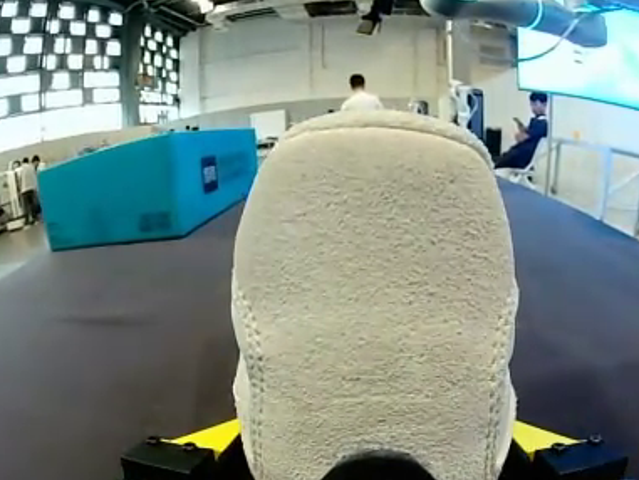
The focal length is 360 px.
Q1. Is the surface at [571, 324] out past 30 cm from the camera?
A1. No

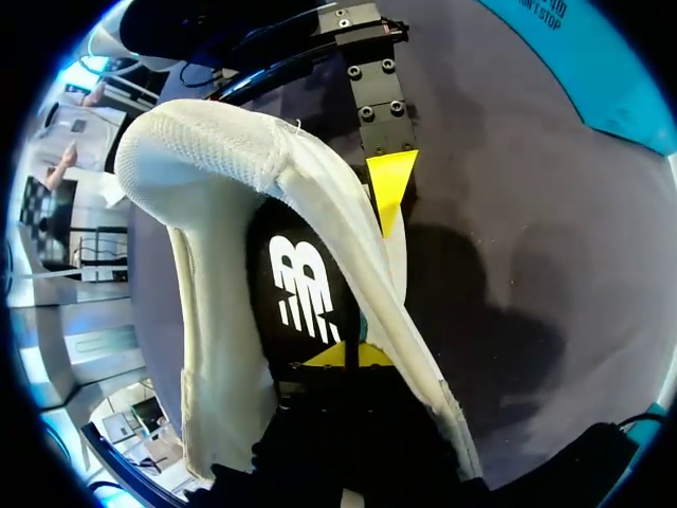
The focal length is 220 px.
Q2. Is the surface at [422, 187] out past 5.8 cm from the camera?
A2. Yes

